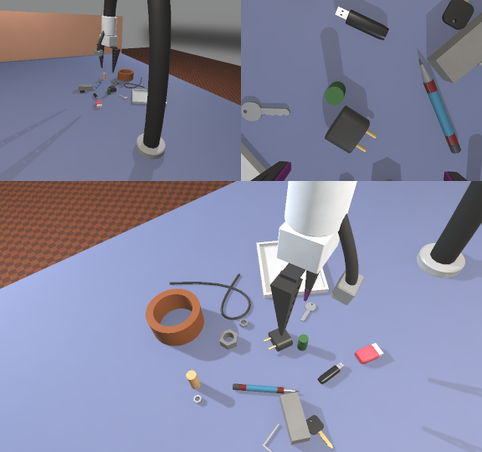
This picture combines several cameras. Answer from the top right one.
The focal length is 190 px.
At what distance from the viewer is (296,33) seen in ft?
0.646

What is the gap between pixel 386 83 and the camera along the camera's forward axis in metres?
0.209

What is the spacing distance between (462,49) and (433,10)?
0.164 feet

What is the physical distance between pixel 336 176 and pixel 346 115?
8.7 cm

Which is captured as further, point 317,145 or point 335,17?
point 317,145

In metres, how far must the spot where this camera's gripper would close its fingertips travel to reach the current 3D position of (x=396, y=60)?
0.136

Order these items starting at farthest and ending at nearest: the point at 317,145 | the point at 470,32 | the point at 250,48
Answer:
the point at 317,145
the point at 250,48
the point at 470,32

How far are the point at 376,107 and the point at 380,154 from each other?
0.057m

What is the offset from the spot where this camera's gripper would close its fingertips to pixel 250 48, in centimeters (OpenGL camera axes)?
(-11.5, 8.1, -10.5)

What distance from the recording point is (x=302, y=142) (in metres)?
0.221

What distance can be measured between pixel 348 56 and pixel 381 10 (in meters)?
0.056

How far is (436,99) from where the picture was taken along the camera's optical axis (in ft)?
0.666

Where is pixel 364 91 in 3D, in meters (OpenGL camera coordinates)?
(0.003, -0.001, -0.210)

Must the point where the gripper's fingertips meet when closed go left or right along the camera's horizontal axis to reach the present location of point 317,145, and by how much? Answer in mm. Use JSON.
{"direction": "left", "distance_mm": 52}

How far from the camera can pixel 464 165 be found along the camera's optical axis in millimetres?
232

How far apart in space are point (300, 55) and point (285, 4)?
5.0cm

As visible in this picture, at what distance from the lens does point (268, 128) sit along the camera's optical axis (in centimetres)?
21.6

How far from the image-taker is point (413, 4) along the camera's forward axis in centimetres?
19.4

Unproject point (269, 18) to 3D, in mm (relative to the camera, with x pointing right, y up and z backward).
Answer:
(-91, 72, -193)

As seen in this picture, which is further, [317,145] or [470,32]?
[317,145]

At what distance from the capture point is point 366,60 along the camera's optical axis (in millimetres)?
204

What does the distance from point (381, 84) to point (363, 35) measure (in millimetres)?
54

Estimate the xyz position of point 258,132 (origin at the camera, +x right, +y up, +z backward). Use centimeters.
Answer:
(-11.4, -4.7, -21.7)

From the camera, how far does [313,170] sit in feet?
0.748

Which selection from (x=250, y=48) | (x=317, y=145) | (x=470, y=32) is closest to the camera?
(x=470, y=32)
